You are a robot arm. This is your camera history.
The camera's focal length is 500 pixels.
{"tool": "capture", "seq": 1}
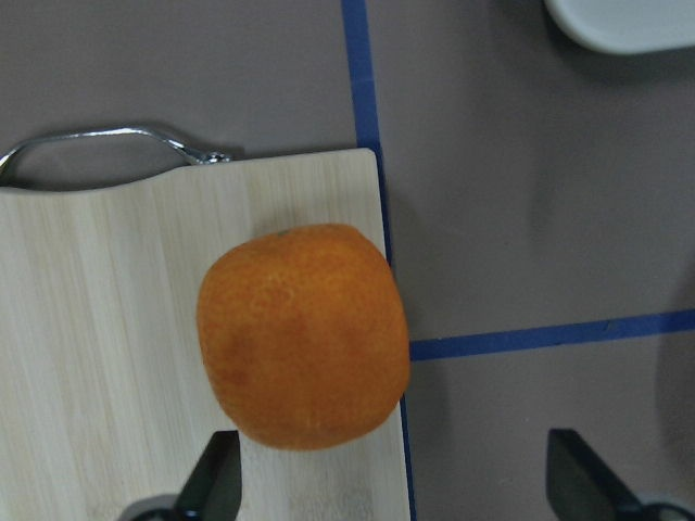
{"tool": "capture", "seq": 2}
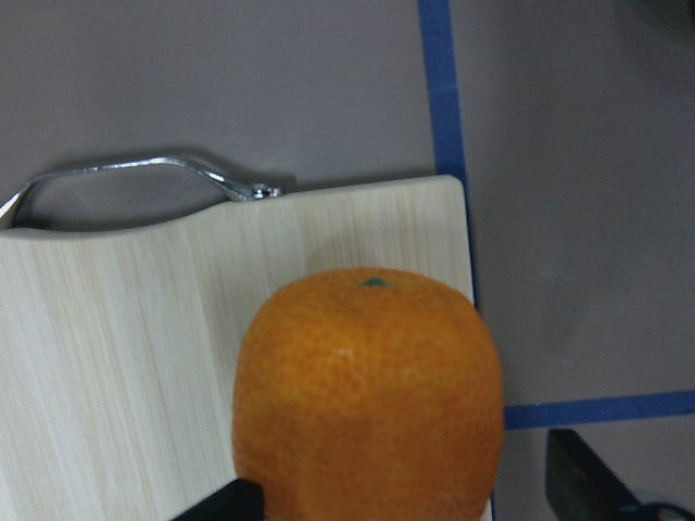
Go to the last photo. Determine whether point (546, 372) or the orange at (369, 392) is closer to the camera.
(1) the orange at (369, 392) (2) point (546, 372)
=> (1)
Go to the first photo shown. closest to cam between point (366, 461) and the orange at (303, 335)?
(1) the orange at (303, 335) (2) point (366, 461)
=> (1)
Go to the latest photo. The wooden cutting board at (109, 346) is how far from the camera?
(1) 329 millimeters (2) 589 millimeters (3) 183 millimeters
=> (3)
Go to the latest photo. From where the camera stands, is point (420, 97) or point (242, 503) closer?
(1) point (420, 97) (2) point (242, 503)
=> (2)
